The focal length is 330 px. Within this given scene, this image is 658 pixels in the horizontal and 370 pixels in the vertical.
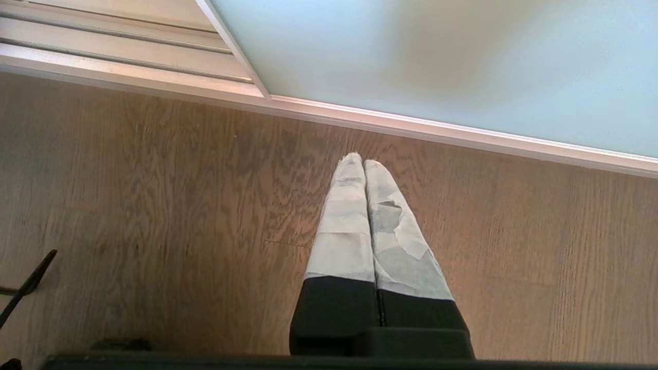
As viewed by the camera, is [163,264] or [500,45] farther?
[163,264]

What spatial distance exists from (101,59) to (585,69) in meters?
0.661

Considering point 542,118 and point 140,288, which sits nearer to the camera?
point 542,118

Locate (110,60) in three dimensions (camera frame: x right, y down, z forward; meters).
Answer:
(-0.365, -0.206, 0.536)

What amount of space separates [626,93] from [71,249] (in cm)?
84.6

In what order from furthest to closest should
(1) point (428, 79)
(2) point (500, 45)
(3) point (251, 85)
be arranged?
(3) point (251, 85), (1) point (428, 79), (2) point (500, 45)

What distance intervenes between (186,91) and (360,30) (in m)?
0.394

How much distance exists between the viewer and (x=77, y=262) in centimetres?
59.9

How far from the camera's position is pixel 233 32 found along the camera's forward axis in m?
0.318

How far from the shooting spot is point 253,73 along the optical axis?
42.6cm

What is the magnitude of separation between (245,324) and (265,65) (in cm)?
45.4

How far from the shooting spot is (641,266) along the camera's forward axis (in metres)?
0.627

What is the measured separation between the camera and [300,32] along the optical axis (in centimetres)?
30.3

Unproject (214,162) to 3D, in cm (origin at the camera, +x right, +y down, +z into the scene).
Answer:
(-21.8, -4.5, 60.8)

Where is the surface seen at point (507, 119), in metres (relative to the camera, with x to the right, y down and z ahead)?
(0.244, -0.093, 0.463)

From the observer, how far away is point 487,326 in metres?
0.617

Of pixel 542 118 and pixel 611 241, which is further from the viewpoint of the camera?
pixel 611 241

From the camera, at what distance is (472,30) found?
10.27 inches

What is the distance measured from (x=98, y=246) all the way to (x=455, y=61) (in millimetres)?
659

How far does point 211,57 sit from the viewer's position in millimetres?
538

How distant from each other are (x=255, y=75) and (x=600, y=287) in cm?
71.9

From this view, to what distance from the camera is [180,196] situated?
1.986 ft

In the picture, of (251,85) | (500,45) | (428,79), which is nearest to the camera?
(500,45)
